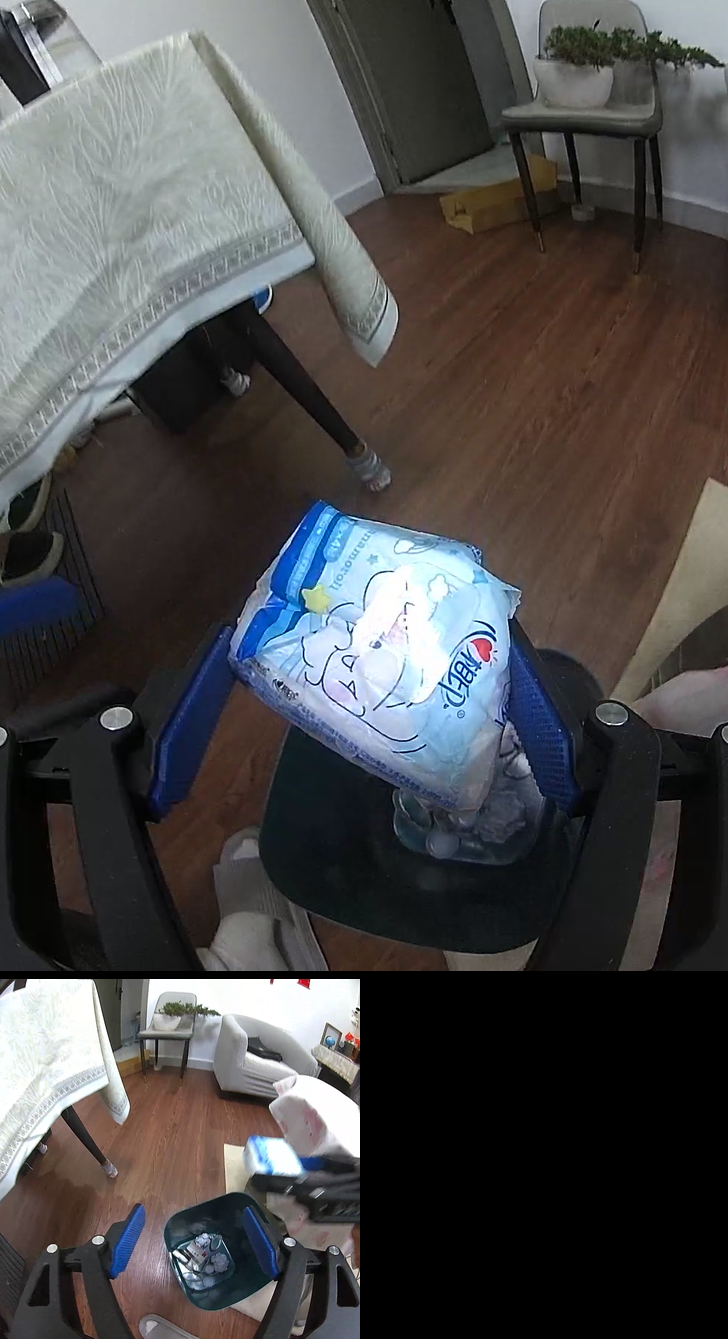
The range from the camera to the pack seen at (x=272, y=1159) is 15cm.
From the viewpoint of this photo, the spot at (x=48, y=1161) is 73cm away.
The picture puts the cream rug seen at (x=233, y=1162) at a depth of 79cm.
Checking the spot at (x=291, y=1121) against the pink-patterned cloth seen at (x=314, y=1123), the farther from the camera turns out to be the spot at (x=291, y=1121).
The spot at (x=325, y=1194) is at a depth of 7cm.
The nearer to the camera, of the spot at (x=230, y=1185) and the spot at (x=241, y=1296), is the spot at (x=241, y=1296).
